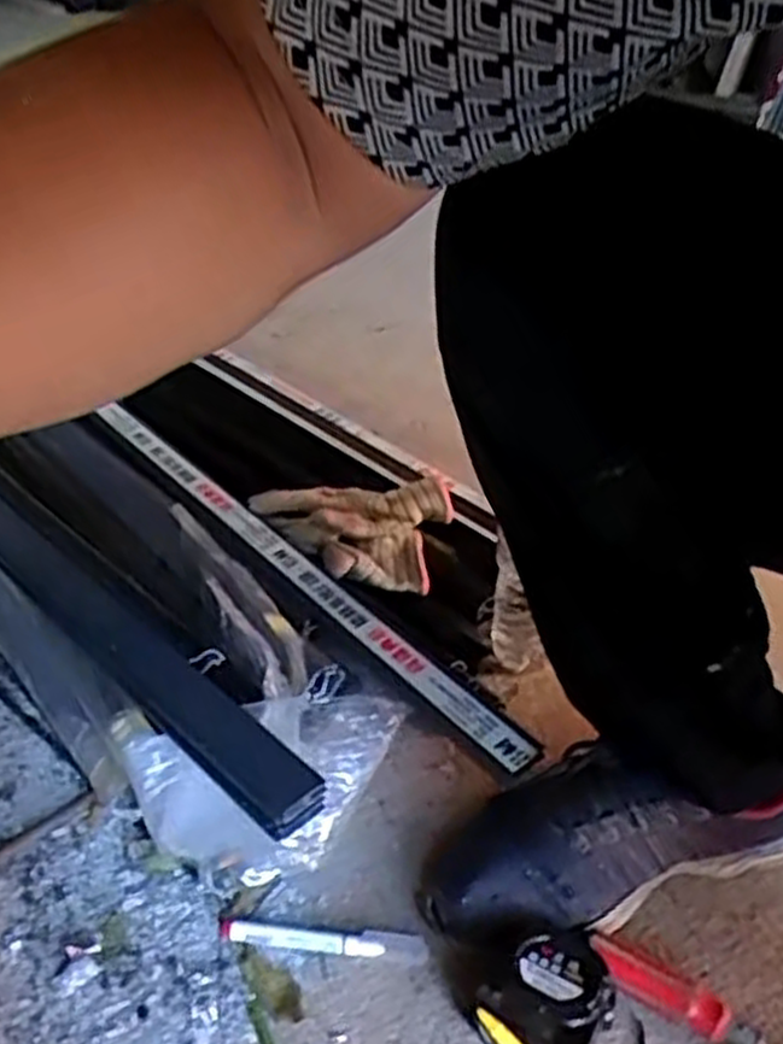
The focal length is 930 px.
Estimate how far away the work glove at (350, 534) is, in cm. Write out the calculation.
Opposite edges: (252, 511), (449, 491)
Physical span parallel to the image plane ≈ 19.2 cm
Span in the image = √((449 - 252)² + (511 - 491)²) = 198 px
Distance = focal length × physical span / span in the image = 930 × 19.2 / 198 = 90.2 cm
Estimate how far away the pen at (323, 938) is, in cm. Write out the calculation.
Opposite edges: (220, 931), (428, 948)
Physical span parallel to the image plane ≈ 13.4 cm
Span in the image = √((428 - 220)² + (948 - 931)²) = 209 px
Distance = focal length × physical span / span in the image = 930 × 13.4 / 209 = 59.6 cm
